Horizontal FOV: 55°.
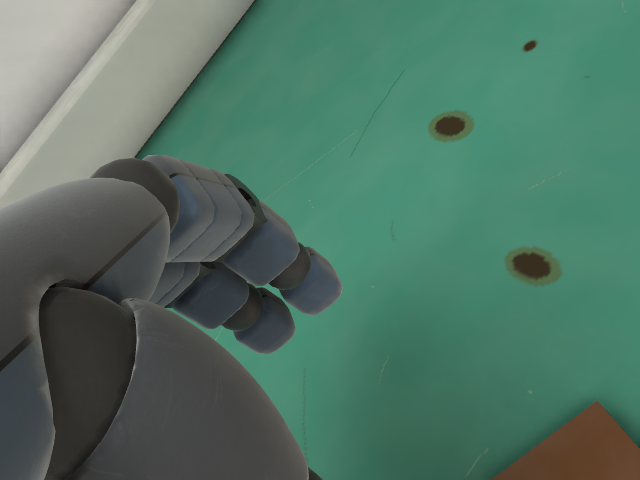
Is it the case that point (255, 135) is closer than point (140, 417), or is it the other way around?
point (140, 417)

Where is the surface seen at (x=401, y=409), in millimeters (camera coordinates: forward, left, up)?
(299, -40, -83)

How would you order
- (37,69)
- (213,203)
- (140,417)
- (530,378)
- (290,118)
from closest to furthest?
(140,417), (213,203), (530,378), (290,118), (37,69)

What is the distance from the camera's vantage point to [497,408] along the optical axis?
270 mm

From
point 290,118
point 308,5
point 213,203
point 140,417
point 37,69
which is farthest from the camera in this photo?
point 37,69

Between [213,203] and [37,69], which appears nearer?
[213,203]

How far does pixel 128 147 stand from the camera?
0.647 metres

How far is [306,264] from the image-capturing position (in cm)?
17.1

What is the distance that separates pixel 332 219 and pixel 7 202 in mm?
369

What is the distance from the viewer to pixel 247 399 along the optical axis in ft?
0.260

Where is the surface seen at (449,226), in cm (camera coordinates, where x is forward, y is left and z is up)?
(34.0, -7.2, 0.7)

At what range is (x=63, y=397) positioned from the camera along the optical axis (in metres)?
0.065

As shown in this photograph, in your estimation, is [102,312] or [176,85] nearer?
[102,312]

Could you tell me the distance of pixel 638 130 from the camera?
298 millimetres

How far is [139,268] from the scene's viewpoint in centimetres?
9.1

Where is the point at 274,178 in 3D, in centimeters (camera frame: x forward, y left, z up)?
(47.3, 3.5, 4.8)

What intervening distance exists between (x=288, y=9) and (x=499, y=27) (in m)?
0.277

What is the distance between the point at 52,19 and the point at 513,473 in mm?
609

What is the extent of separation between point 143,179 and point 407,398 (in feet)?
0.724

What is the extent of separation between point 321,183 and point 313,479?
1.149ft

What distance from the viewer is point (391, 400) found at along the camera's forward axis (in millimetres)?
305

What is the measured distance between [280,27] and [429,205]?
329 millimetres

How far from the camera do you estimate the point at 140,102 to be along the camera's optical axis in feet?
2.097
